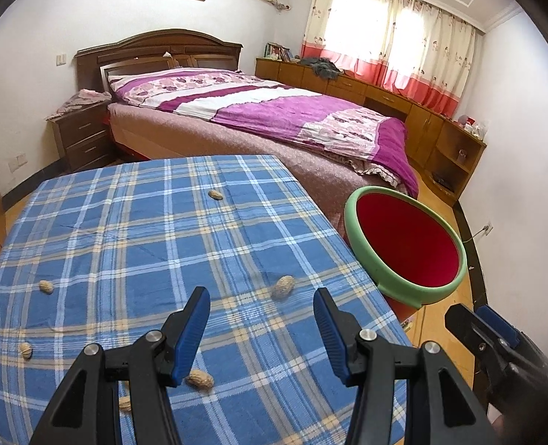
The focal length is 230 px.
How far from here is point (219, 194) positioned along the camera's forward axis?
0.350m

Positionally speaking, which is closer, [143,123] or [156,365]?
[156,365]

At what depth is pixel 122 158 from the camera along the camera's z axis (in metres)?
1.442

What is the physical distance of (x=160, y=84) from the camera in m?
1.376

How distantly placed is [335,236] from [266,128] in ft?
2.223

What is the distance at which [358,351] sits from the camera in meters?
0.069

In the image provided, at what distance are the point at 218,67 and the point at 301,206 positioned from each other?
267.2 cm

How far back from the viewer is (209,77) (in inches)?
69.94

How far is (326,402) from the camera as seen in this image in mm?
154

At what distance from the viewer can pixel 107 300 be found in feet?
0.606

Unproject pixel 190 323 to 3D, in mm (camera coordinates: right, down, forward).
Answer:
(-34, 42, 83)

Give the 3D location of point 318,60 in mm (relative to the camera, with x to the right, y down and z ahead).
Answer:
(646, -2294, 2578)

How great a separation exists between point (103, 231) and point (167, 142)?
94.5cm

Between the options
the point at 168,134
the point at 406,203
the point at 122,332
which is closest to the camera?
the point at 122,332

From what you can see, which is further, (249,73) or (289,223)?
(249,73)

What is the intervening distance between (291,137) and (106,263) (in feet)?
2.497

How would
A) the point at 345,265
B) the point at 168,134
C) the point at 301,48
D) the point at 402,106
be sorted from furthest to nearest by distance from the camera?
the point at 301,48, the point at 402,106, the point at 168,134, the point at 345,265

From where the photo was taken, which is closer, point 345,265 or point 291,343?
point 291,343

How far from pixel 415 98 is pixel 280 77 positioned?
196.1cm

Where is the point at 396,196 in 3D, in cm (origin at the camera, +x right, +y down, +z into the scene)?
(25.5, -5.6, 42.3)

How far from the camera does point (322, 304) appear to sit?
0.104 m

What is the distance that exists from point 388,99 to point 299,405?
315.1cm

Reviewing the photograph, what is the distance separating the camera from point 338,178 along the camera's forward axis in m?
0.738
